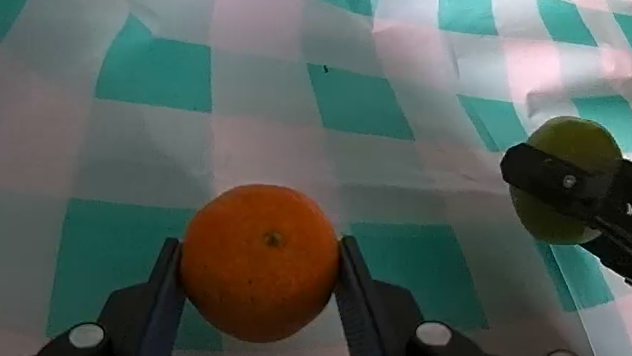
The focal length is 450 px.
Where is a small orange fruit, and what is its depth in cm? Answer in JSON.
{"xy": [258, 260], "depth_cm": 9.8}
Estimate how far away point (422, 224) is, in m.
0.189
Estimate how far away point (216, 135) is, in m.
0.195
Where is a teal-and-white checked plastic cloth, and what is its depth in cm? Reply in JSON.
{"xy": [3, 4], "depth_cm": 14.9}
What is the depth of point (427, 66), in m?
0.297
